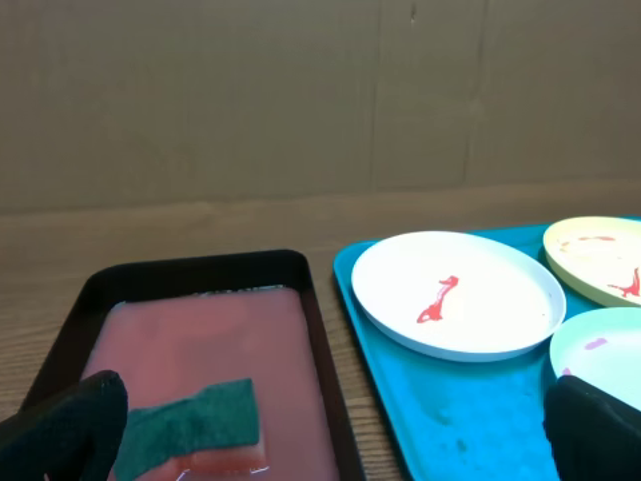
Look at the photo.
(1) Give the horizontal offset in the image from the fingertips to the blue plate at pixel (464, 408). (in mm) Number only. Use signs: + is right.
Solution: 88
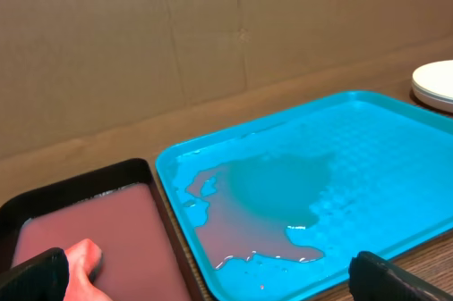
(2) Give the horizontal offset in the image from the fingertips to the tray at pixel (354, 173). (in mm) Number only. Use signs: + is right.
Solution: 185
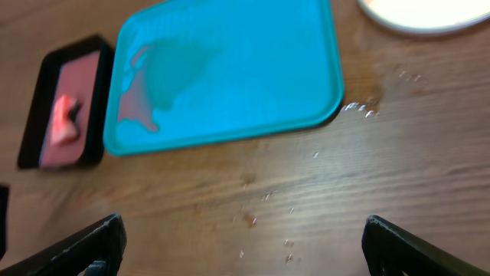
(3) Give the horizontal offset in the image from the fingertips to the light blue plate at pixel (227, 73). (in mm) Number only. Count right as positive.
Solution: -28
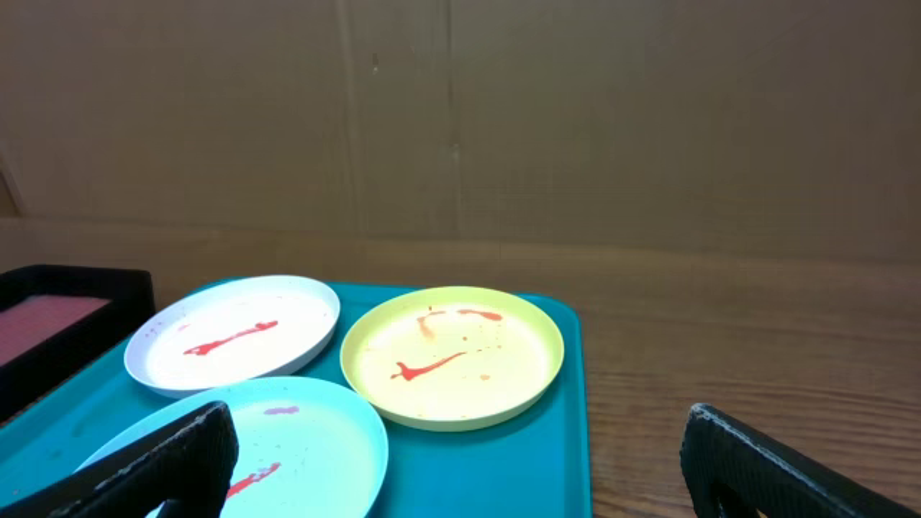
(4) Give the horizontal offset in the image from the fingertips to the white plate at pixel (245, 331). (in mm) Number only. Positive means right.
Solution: -208
